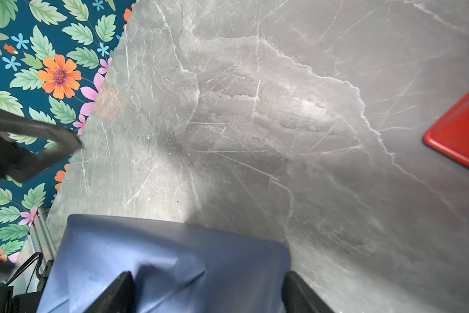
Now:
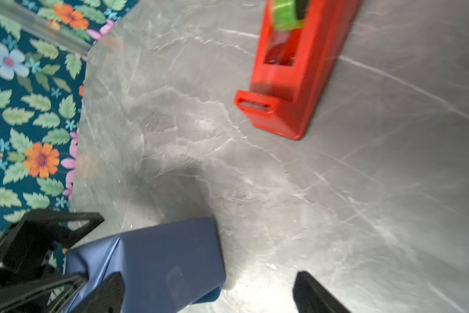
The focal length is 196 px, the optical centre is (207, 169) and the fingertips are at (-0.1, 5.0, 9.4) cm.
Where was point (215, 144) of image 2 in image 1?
[324, 144]
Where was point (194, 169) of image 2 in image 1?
[271, 166]
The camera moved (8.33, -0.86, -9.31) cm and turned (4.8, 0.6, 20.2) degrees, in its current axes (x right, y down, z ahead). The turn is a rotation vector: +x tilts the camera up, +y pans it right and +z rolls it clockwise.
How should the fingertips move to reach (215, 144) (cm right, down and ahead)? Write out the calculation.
In image 1: (324, 144)
Lens distortion: small
Corrected for the turn = (324, 144) rotated by (-4.8, -0.6, -20.2) degrees = (307, 123)
Disparity in x = 307 - 215 = 92 px
Pixels from centre = 307 - 207 = 100 px
Depth = (focal length * move right - pixels from centre * move ahead) / disparity = (196 * 8.33 - 100 * (-9.31)) / 92 = (1632.68 - (-931)) / 92 = 2563.68 / 92 = 27.9 cm
Right of the camera: about 1.1 cm
Down from the camera: about -3.4 cm
From the fingertips = (right, down, depth) - fingertips = (1.1, -3.4, 27.9) - (-0.1, 5.0, 9.4) = (1.2, -8.4, 18.5) cm
Between the fingers? no
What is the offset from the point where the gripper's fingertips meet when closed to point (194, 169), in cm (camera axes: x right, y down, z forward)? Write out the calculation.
In image 1: (271, 166)
Lens distortion: small
Corrected for the turn = (271, 166) rotated by (-4.8, -0.6, -20.2) degrees = (267, 161)
Disparity in x = 267 - 194 = 73 px
Pixels from centre = 267 - 207 = 60 px
Depth = (focal length * move right - pixels from centre * move ahead) / disparity = (196 * 8.33 - 60 * (-9.31)) / 73 = (1632.68 - (-558.6)) / 73 = 2191.28 / 73 = 30.0 cm
Right of the camera = (x - centre x) * depth / focal length = (194 - 207) * 30.0 / 196 = -2.0 cm
Down from the camera = (y - centre y) * depth / focal length = (169 - 169) * 30.0 / 196 = 0.0 cm
From the fingertips = (right, down, depth) - fingertips = (-2.0, 0.0, 30.0) - (-0.1, 5.0, 9.4) = (-1.9, -5.0, 20.6) cm
Between the fingers? no
